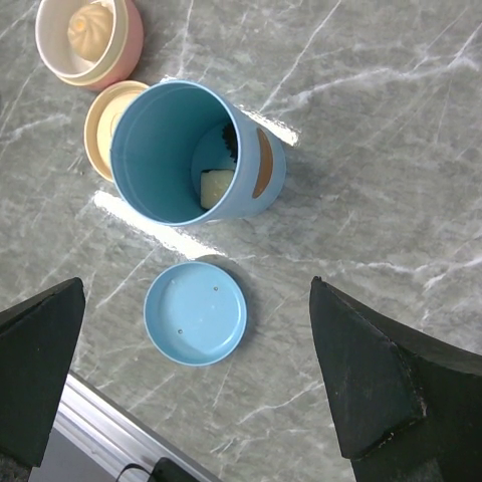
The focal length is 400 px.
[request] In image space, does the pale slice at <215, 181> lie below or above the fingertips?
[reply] above
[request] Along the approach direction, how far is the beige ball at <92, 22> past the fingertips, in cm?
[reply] 36.5 centimeters
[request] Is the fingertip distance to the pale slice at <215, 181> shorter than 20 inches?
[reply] yes
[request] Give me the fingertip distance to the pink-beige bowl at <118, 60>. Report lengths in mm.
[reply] 357 millimeters
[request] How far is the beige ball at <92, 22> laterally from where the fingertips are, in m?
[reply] left: 0.122 meters
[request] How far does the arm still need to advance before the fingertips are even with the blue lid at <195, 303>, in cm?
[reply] 14.9 centimeters
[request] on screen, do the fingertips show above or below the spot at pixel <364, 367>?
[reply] above
